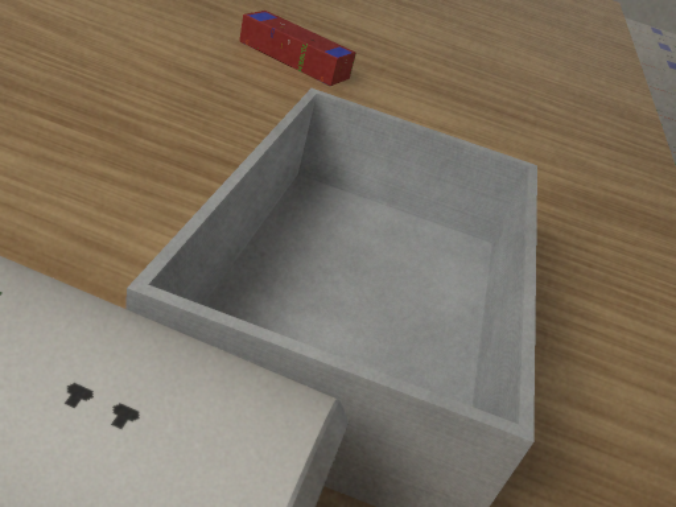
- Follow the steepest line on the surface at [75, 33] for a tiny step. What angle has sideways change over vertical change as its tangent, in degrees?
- Around 90 degrees.
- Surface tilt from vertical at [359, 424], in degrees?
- Around 0 degrees.
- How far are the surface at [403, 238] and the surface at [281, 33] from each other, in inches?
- Around 9.2 inches.
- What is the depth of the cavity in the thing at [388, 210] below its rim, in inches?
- Around 1.9 inches.
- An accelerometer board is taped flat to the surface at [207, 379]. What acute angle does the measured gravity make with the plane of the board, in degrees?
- Around 77 degrees.
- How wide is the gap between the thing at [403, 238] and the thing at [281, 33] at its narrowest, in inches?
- Around 5.6 inches.
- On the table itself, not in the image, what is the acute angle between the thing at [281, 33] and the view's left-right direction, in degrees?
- Around 33 degrees.
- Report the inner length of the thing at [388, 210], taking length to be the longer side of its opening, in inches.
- Around 6.8 inches.
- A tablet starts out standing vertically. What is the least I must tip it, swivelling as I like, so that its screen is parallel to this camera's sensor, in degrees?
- Around 36 degrees.
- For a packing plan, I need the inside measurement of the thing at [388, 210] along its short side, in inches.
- Around 4.5 inches.
